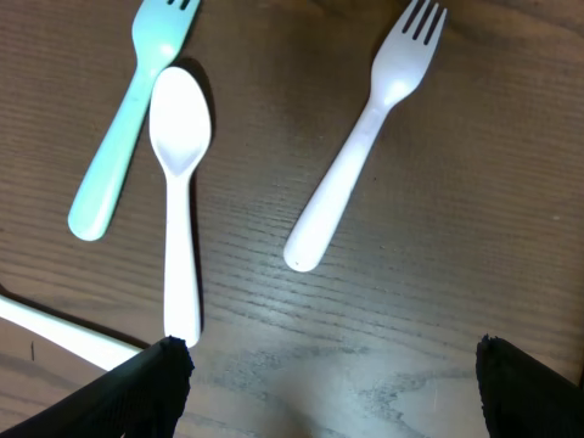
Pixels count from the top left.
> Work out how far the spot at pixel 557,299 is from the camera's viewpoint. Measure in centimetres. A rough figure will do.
Approximately 22 centimetres
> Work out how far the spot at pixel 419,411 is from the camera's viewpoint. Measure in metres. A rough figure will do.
Approximately 0.25 metres
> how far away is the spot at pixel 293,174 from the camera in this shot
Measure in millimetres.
Approximately 221 millimetres
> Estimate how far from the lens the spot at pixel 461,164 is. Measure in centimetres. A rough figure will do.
Approximately 21 centimetres
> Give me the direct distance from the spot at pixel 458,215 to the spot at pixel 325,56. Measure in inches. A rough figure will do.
Approximately 4 inches
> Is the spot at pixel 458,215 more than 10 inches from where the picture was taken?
No
